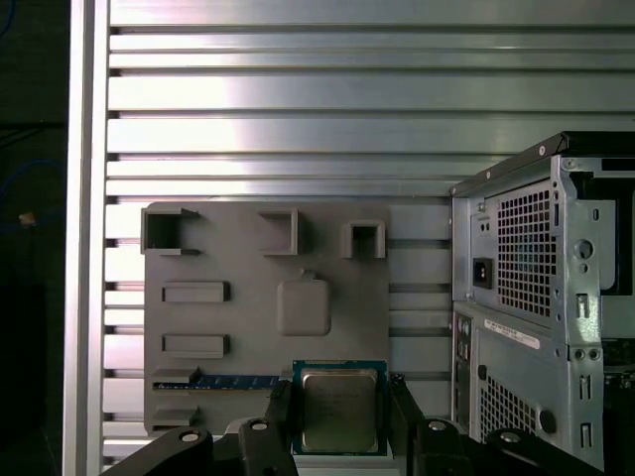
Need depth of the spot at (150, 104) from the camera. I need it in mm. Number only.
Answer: 363
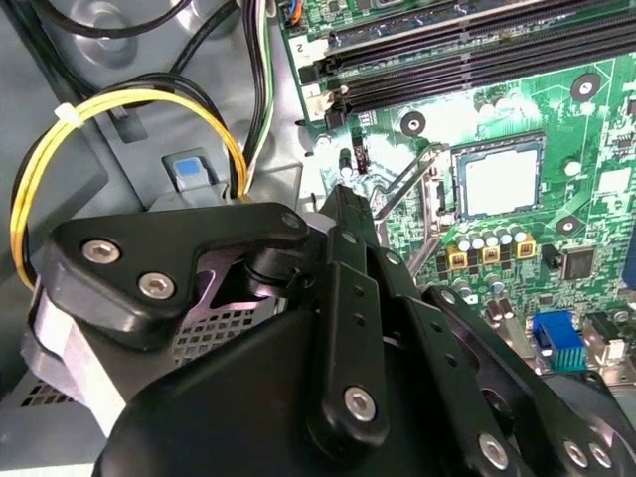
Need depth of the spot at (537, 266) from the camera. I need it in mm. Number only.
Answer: 230
